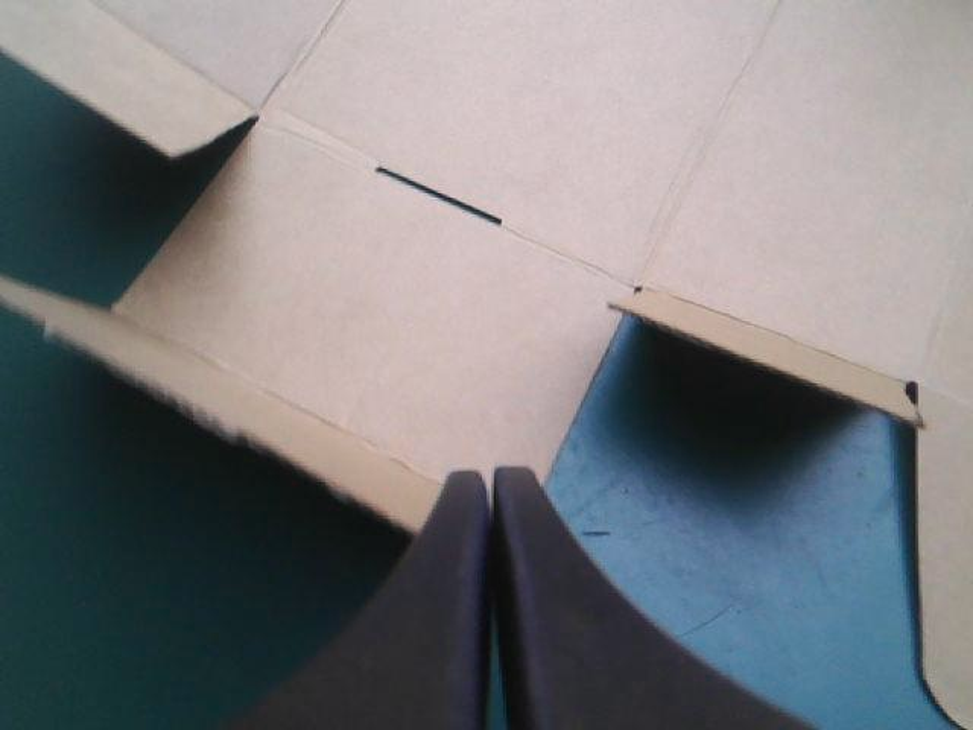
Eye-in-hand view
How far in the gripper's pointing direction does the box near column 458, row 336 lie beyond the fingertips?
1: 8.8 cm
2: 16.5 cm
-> 2
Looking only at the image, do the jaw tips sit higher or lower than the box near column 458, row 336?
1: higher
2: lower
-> 2
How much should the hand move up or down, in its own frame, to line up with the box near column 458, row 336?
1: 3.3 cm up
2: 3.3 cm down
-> 2
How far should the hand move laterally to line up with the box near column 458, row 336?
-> 0.9 cm left.
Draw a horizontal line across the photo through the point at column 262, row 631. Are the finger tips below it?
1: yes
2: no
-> 2
